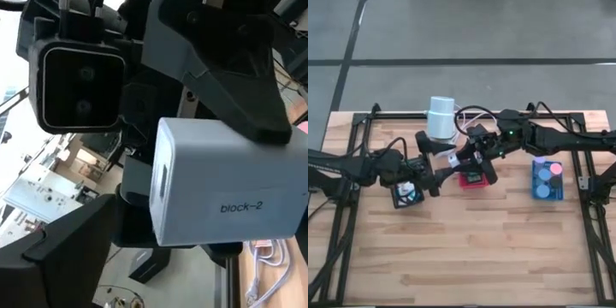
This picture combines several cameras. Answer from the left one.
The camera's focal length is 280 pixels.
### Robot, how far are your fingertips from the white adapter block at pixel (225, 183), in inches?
1.0 in

